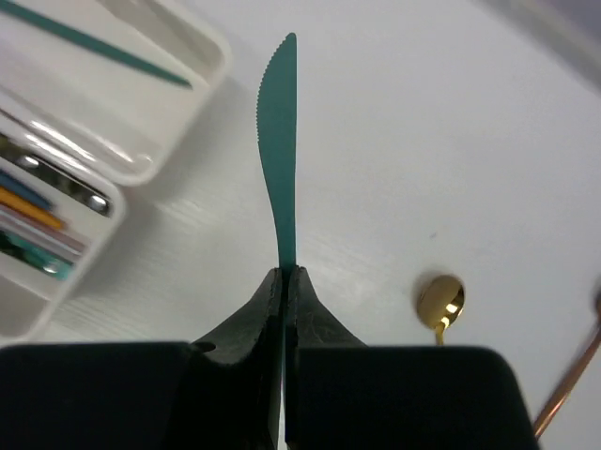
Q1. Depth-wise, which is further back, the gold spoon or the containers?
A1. gold spoon

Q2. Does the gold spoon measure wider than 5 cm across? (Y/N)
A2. N.

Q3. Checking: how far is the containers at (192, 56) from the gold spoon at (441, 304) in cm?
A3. 24.6

